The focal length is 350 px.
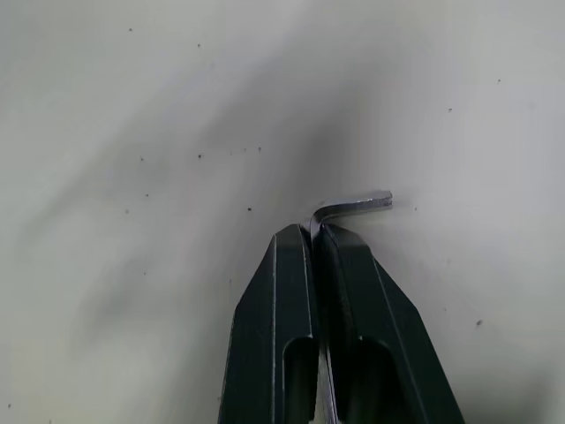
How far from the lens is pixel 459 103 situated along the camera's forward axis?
11.5 centimetres

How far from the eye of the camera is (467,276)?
9.6cm

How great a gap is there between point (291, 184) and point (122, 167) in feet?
0.181

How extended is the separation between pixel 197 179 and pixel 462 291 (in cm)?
8.3

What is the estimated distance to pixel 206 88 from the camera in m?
0.122

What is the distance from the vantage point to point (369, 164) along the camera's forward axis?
10.9 cm

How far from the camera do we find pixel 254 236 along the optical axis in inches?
4.04

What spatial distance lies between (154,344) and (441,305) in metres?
0.078

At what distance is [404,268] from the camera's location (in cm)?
9.7

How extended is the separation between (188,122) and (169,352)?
0.237 ft

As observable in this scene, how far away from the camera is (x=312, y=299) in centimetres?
6.5

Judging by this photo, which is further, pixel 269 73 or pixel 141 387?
pixel 269 73

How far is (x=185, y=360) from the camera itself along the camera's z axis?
0.298ft

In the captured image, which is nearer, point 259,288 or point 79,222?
point 259,288

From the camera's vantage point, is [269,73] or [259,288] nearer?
[259,288]

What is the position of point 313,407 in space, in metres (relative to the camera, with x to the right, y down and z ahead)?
(0.007, 0.038, 0.067)

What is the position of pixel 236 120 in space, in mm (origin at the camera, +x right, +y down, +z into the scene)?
(-14, -31, 117)

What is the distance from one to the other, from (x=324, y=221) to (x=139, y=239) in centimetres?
5.5

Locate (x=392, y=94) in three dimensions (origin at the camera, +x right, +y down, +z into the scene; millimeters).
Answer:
(38, -40, 117)

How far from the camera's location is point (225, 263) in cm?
10.0

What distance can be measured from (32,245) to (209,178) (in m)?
0.057
